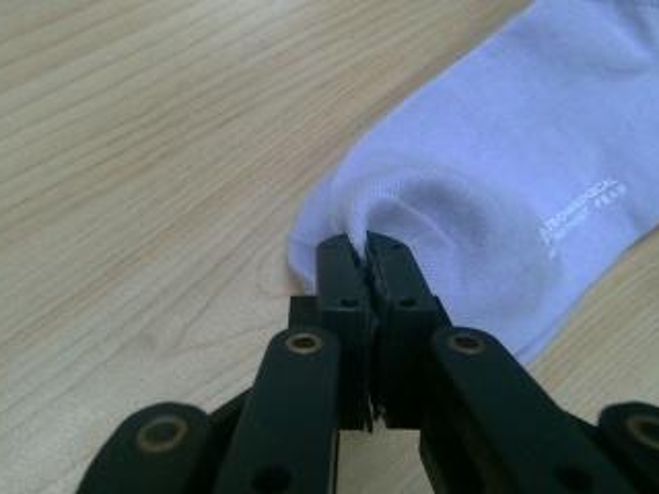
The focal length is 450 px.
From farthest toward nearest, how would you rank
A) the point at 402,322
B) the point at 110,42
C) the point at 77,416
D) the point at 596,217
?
the point at 110,42 > the point at 596,217 > the point at 77,416 > the point at 402,322

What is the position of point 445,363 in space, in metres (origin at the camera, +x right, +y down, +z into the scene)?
(0.017, 0.017, 0.066)

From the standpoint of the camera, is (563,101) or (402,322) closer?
(402,322)

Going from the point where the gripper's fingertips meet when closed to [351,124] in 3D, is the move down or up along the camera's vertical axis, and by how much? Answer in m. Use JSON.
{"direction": "up", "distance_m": 0.051}

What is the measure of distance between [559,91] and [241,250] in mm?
120

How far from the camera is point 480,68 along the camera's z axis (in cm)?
15.8

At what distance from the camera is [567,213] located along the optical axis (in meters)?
0.140

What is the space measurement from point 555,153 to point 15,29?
0.646ft

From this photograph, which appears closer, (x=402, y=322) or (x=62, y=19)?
(x=402, y=322)

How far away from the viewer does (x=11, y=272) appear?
0.423 ft

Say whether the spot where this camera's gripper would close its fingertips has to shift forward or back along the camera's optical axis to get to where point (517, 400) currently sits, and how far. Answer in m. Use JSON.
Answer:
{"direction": "back", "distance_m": 0.055}

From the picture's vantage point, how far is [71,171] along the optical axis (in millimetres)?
143

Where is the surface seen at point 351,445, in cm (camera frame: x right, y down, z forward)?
(0.6, 5.4, 12.2)

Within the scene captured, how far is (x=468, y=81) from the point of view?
0.508ft

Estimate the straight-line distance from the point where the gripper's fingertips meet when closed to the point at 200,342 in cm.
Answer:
4.9

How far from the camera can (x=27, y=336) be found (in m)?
0.123

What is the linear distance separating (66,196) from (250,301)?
69 mm

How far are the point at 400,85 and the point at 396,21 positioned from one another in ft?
0.107

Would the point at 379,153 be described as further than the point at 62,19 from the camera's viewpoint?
No

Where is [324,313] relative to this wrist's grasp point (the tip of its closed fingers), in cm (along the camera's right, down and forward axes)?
(-0.6, 0.4, -3.7)

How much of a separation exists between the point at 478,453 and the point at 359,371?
25 millimetres

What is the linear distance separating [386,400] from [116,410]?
0.081 m

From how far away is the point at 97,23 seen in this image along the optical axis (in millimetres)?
166

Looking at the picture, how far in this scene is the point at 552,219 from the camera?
0.454ft

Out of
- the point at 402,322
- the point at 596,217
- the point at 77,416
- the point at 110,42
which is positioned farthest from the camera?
the point at 110,42

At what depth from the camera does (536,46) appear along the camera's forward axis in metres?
0.161

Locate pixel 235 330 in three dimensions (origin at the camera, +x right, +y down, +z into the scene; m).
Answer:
(-0.028, 0.024, 0.130)
